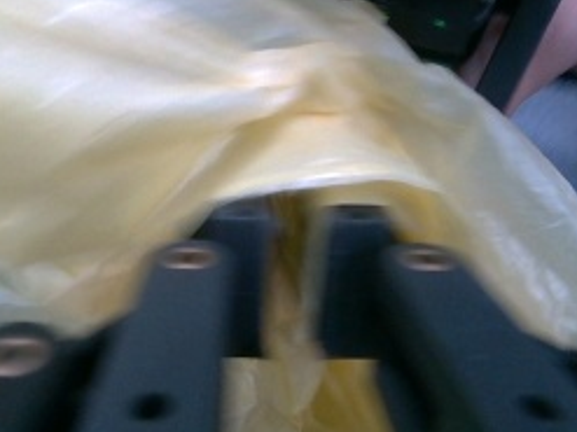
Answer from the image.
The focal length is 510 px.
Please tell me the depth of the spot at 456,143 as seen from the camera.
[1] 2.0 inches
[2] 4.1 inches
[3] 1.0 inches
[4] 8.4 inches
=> [2]
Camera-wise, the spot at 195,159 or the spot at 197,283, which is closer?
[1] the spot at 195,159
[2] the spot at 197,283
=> [2]
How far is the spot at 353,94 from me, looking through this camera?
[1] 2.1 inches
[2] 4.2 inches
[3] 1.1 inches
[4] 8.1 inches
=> [2]
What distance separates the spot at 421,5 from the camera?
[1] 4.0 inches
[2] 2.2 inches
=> [1]
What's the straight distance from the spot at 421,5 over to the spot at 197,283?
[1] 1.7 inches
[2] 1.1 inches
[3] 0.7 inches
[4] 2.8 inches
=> [4]
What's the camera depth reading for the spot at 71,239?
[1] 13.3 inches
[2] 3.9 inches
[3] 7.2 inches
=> [2]
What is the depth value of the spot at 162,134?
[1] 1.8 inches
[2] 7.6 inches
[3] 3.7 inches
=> [3]
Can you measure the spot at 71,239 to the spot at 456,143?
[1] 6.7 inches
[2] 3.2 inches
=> [2]
